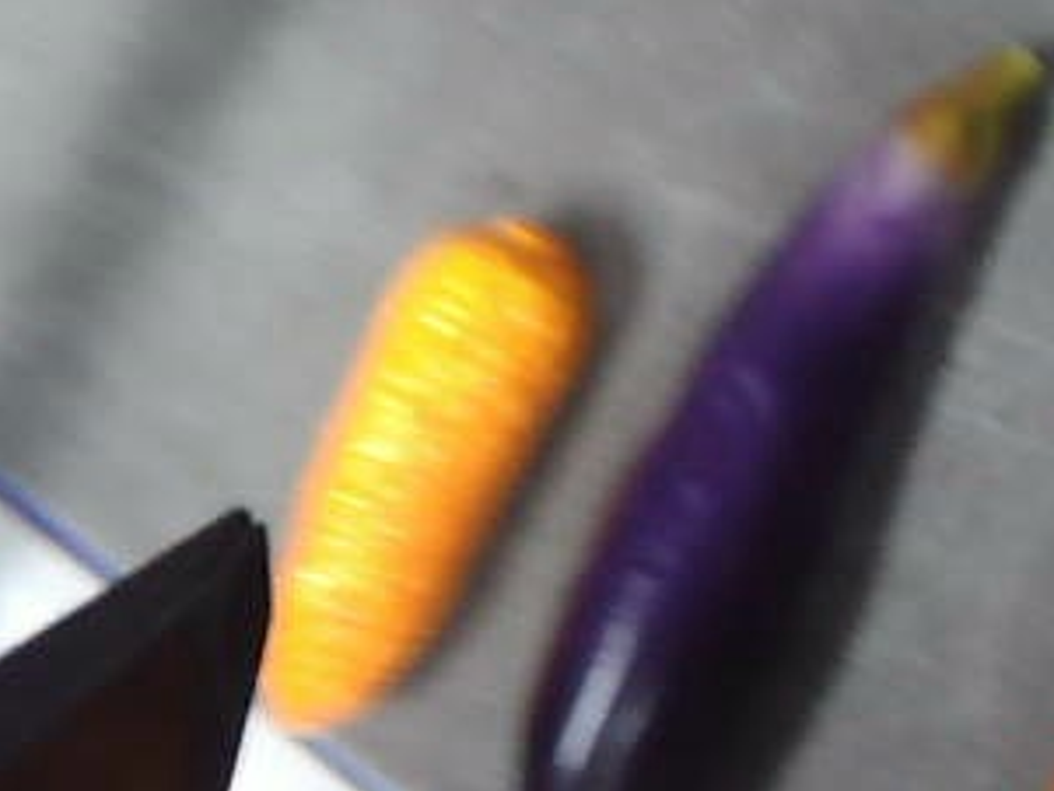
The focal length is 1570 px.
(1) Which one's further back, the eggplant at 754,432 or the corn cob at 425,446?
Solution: The corn cob is deeper.
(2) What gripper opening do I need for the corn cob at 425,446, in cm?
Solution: Approximately 4.8 cm.
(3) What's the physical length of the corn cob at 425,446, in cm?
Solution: close to 13.7 cm
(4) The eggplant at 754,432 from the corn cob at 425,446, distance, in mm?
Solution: About 93 mm.
